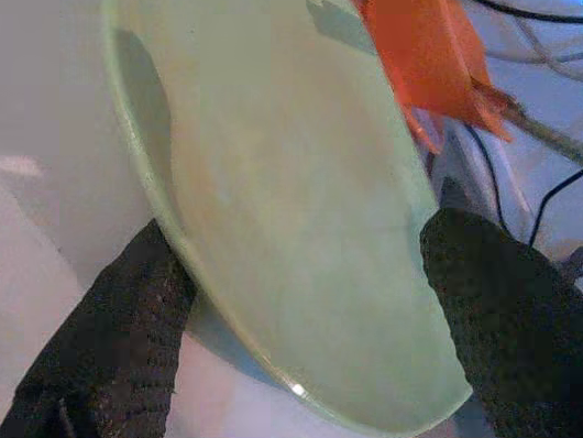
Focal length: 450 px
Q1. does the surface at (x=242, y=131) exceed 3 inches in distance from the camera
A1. yes

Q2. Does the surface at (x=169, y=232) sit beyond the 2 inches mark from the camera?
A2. yes

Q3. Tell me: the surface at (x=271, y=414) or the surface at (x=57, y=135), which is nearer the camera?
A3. the surface at (x=57, y=135)

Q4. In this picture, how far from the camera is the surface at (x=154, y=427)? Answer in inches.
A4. 2.9 inches

